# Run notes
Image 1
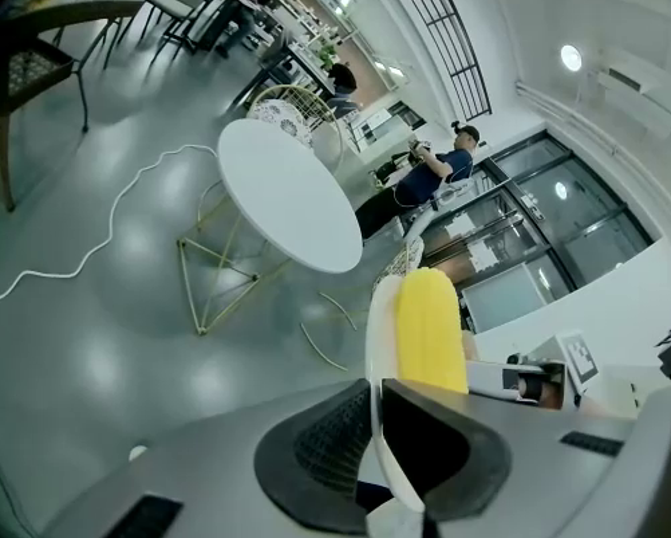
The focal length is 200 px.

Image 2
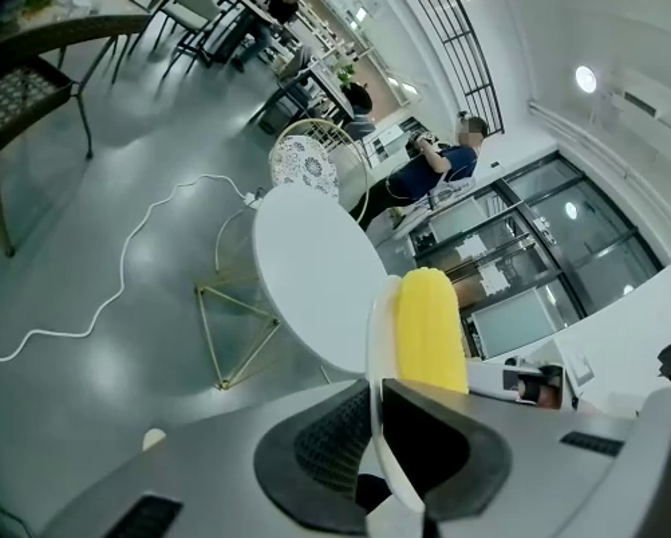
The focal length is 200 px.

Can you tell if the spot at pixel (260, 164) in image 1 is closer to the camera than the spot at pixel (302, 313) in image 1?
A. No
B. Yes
B

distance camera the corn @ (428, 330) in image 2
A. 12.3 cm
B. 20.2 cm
A

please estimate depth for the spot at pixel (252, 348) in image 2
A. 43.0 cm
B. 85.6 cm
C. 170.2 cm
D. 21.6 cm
B

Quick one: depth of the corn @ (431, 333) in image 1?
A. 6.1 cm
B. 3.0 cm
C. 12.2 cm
C

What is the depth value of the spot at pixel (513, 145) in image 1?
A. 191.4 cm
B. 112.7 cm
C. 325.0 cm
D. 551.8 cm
C

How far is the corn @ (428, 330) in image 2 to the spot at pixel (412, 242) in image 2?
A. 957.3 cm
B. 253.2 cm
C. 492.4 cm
C

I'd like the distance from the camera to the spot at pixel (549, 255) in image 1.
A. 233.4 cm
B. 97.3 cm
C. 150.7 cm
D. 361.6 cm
A

